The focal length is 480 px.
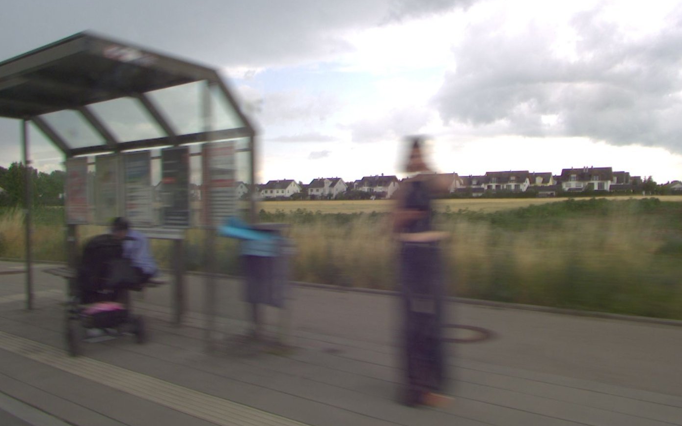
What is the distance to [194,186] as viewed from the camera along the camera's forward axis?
207 inches

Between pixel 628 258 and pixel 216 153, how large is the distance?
5.48 meters

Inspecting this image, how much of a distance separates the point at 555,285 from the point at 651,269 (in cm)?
114

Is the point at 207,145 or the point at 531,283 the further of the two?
the point at 531,283

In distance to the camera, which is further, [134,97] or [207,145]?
[134,97]

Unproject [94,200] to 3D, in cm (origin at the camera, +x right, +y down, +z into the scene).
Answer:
(-318, -16, 644)

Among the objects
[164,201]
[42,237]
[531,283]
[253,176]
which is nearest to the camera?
[253,176]

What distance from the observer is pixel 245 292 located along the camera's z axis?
7.97 metres

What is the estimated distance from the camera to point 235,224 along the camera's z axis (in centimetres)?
441

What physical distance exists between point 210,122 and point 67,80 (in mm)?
1426

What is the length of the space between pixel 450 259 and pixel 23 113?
612 cm

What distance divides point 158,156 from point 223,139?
1.01 m

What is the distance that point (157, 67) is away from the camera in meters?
3.97

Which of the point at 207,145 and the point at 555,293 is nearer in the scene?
the point at 207,145

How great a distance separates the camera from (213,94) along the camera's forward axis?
4.45 metres

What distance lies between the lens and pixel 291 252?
4.33 meters

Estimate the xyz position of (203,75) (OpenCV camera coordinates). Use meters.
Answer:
(-1.23, -1.18, 4.38)

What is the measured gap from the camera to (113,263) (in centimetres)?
454

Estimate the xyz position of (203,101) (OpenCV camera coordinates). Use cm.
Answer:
(-126, -99, 451)

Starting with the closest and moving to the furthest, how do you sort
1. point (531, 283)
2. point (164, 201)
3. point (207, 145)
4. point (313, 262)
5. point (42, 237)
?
point (207, 145)
point (164, 201)
point (531, 283)
point (313, 262)
point (42, 237)

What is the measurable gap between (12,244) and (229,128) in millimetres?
14433

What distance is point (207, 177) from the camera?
4.49 m

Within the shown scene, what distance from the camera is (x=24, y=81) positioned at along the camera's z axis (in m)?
4.51
